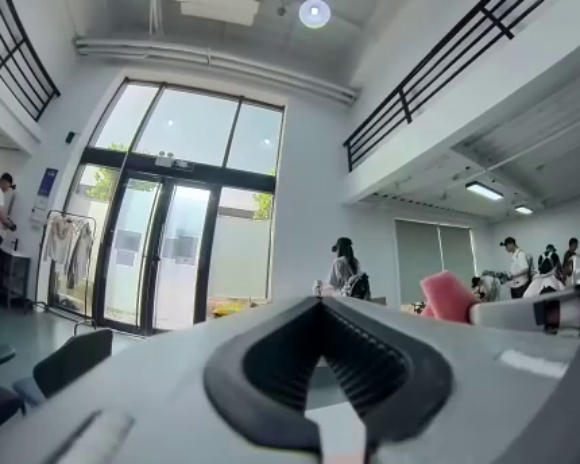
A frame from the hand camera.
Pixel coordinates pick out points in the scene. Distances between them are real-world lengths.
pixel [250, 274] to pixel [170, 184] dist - 182 cm
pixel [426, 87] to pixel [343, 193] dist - 201 cm
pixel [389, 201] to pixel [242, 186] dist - 263 cm
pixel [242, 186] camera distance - 316 cm
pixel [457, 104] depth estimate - 129 cm
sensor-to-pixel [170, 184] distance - 292 cm
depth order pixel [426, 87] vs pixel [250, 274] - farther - pixel [250, 274]
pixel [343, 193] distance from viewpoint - 325 cm
